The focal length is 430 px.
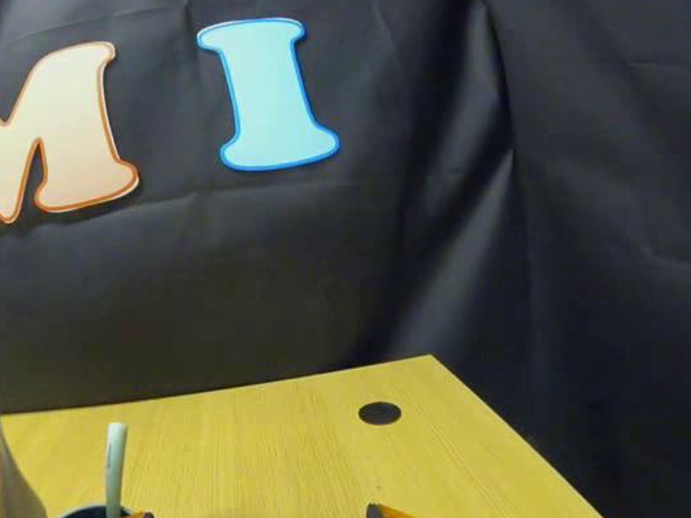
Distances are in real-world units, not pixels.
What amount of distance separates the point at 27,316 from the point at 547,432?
39.51 inches

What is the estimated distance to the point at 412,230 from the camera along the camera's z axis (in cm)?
70.2

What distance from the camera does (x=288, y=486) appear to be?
0.342 metres

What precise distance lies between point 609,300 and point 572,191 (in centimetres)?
22.8

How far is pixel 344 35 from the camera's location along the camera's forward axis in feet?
2.137

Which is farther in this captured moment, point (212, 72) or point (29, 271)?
point (212, 72)

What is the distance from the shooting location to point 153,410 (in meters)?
0.498

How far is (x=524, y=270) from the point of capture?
2.544ft

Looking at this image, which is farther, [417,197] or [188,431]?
[417,197]

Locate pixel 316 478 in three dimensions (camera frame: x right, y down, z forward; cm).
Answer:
(-2.1, 24.3, 35.6)

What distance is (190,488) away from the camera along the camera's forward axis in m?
0.330

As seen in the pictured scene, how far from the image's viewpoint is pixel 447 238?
73.1 centimetres

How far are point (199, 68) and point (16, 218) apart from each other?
38.5 centimetres

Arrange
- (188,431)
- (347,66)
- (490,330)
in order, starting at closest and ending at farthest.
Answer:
1. (188,431)
2. (347,66)
3. (490,330)

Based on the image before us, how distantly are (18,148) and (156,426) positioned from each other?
51.6 centimetres

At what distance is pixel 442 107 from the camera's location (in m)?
0.715

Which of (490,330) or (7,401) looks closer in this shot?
(7,401)

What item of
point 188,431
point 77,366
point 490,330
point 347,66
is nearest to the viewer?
point 188,431

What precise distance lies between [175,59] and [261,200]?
30.6 centimetres

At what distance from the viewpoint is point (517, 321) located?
77.8cm

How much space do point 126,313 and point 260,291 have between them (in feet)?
0.677

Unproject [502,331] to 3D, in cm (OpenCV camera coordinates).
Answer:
(31.3, 14.5, 76.8)

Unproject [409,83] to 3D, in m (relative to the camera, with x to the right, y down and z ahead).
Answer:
(0.129, -0.361, 0.685)
